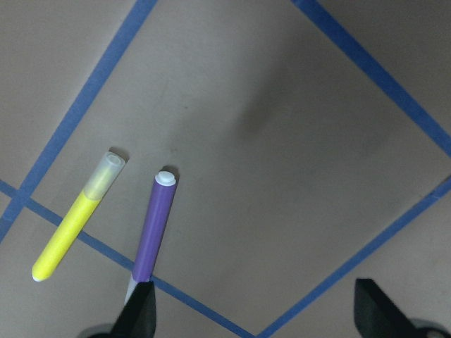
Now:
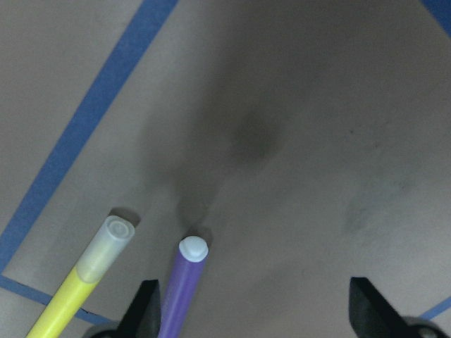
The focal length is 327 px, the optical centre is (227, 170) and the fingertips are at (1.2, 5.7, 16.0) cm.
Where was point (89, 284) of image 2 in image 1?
[93, 200]
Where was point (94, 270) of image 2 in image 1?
[97, 189]
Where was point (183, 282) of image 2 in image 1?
[158, 202]
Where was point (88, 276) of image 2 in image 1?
[92, 194]
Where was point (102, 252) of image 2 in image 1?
[102, 175]
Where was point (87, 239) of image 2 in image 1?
[93, 171]
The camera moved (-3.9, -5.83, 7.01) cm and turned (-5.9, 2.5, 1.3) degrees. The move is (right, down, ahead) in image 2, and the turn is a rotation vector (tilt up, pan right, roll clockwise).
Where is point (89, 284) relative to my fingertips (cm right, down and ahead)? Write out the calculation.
Match in image 1: (93, 200)
Lens distortion: small
With the camera's turn undone = (93, 200) rotated by (5.9, -2.5, -1.3) degrees = (77, 170)
Disparity in y = 170 - 284 = -114 px
Pixels from centre = 170 - 170 = 0 px
Depth = (focal length × move down - pixels from centre × move ahead) / disparity = (327 × (-5.83) - 0 × 7.01) / (-114) = (-1906.41 - 0) / (-114) = -1906.41 / (-114) = 16.7 cm
Right of the camera = (x - centre x) × depth / focal length = (89 - 227) × 16.7 / 327 = -7.0 cm
Down from the camera = (y - centre y) × depth / focal length = (284 - 170) × 16.7 / 327 = 5.8 cm
From the fingertips = (right, down, depth) - fingertips = (-7.0, 5.8, 16.7) - (1.2, 5.7, 16.0) = (-8.2, 0.1, 0.7) cm
Between the fingers? no
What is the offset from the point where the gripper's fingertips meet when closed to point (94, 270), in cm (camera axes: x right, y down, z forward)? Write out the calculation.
Match in image 1: (97, 189)
Lens distortion: small
With the camera's turn undone = (97, 189) rotated by (5.9, -2.5, -1.3) degrees = (80, 158)
Disparity in y = 158 - 270 = -112 px
Pixels from centre = 158 - 170 = -12 px
Depth = (focal length × move down - pixels from centre × move ahead) / disparity = (327 × (-5.83) - (-12) × 7.01) / (-112) = (-1906.41 - (-84.12)) / (-112) = -1822.29 / (-112) = 16.3 cm
Right of the camera = (x - centre x) × depth / focal length = (94 - 227) × 16.3 / 327 = -6.6 cm
Down from the camera = (y - centre y) × depth / focal length = (270 - 170) × 16.3 / 327 = 5.0 cm
From the fingertips = (right, down, depth) - fingertips = (-6.6, 5.0, 16.3) - (1.2, 5.7, 16.0) = (-7.8, -0.7, 0.3) cm
Between the fingers? no
